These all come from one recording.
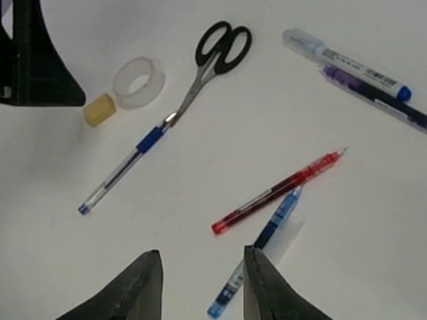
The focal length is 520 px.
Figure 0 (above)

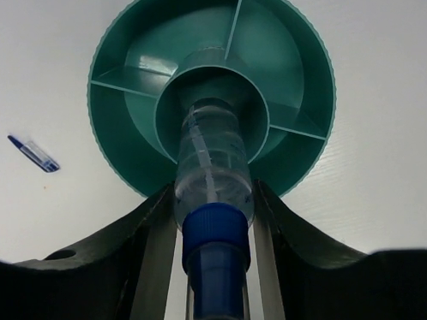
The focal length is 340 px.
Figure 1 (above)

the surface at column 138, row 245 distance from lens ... 8.5 cm
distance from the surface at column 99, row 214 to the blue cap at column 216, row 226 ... 26.0 cm
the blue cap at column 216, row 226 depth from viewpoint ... 11.2 cm
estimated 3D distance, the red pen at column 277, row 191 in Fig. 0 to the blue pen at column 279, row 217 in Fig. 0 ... 2.2 cm
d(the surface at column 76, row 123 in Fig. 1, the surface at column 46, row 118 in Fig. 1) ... 2.6 cm
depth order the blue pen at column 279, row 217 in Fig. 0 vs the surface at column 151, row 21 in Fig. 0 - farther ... the surface at column 151, row 21 in Fig. 0
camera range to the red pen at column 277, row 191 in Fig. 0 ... 39.8 cm
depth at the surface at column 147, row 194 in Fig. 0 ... 47.1 cm
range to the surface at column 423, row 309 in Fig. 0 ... 31.4 cm
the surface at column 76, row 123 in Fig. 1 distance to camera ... 30.6 cm
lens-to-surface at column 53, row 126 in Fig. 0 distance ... 58.4 cm
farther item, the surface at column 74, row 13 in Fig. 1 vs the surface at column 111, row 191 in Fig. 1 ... the surface at column 111, row 191 in Fig. 1
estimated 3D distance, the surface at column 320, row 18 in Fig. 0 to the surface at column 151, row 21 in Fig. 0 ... 20.3 cm
